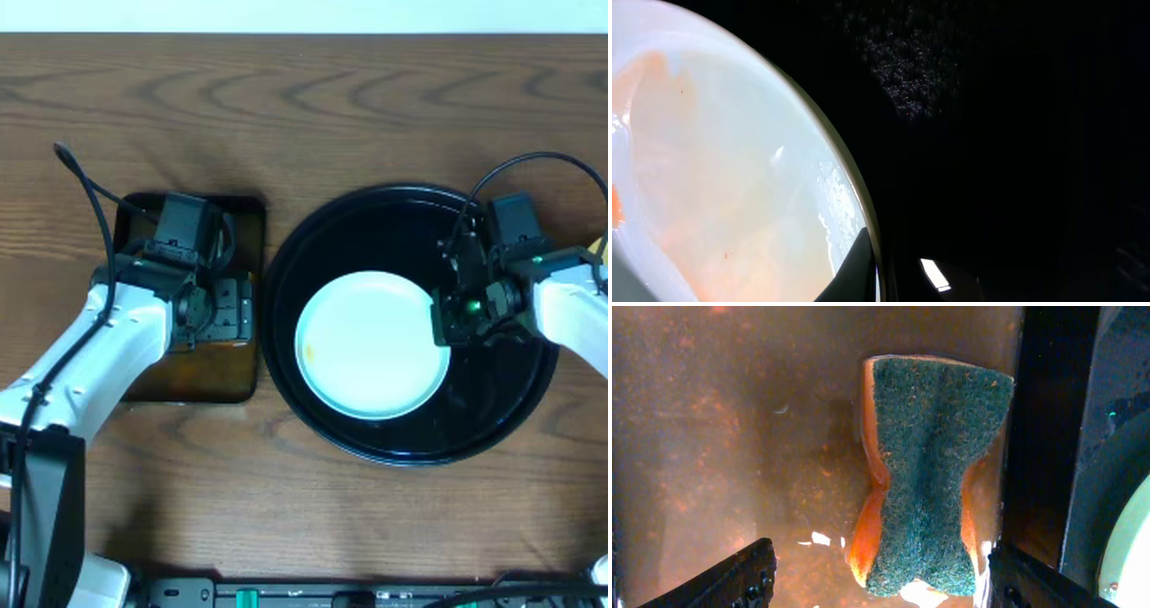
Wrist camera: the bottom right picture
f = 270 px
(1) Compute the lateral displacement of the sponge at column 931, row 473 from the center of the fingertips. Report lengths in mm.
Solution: right by 18
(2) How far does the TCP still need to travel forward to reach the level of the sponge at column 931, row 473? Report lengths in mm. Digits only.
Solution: 10
